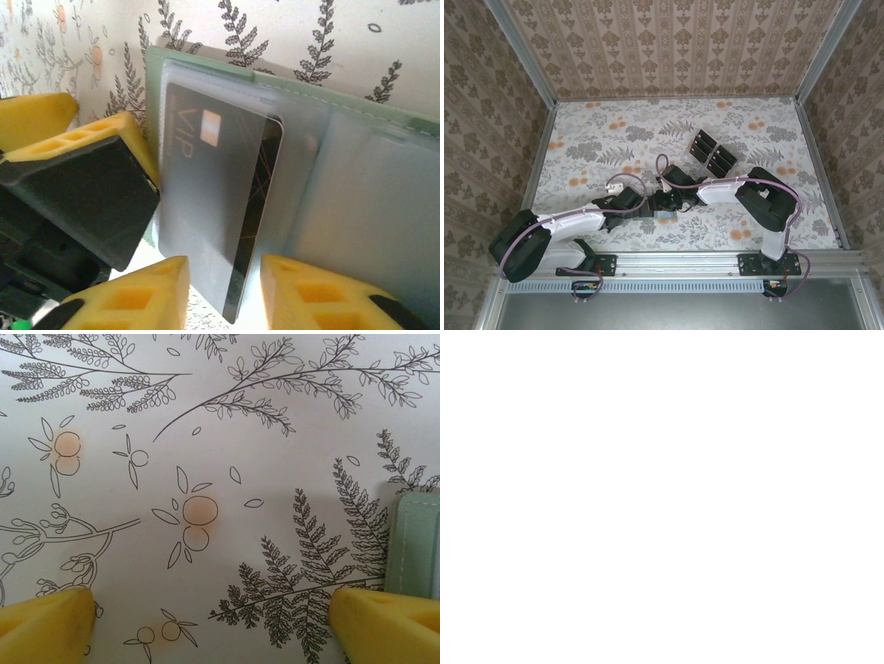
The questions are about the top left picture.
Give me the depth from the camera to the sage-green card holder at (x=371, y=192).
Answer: Approx. 6.7 cm
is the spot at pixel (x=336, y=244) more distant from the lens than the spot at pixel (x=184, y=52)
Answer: No
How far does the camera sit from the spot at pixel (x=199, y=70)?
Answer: Approx. 9.5 cm
